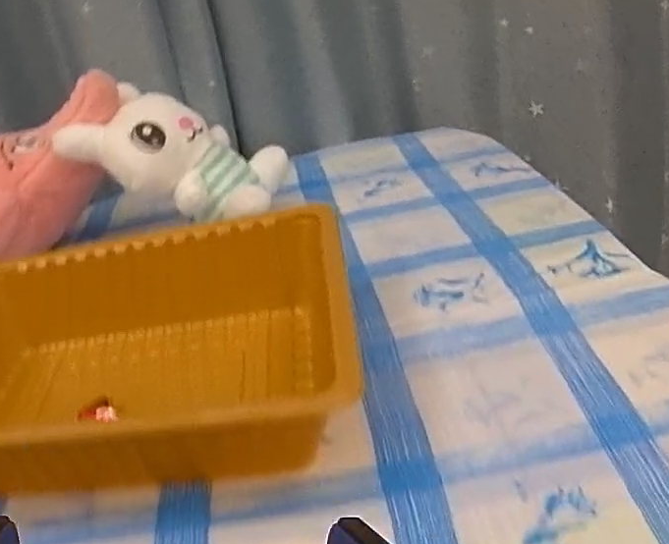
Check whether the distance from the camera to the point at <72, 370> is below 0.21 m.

nope

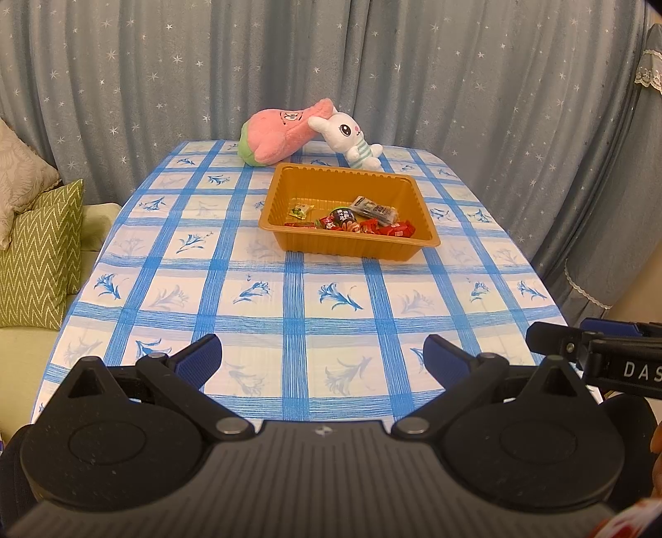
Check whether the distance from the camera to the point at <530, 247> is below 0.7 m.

nope

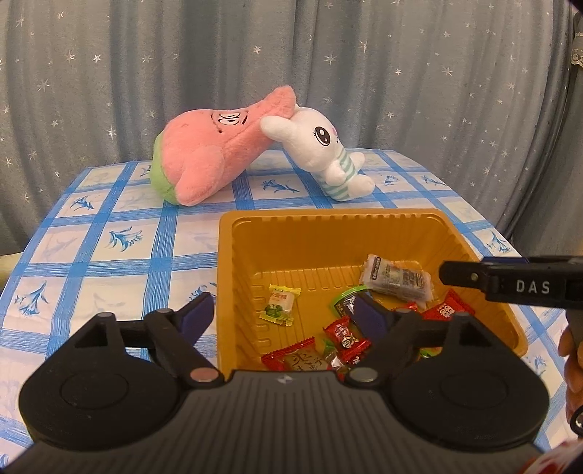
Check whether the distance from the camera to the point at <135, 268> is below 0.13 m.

nope

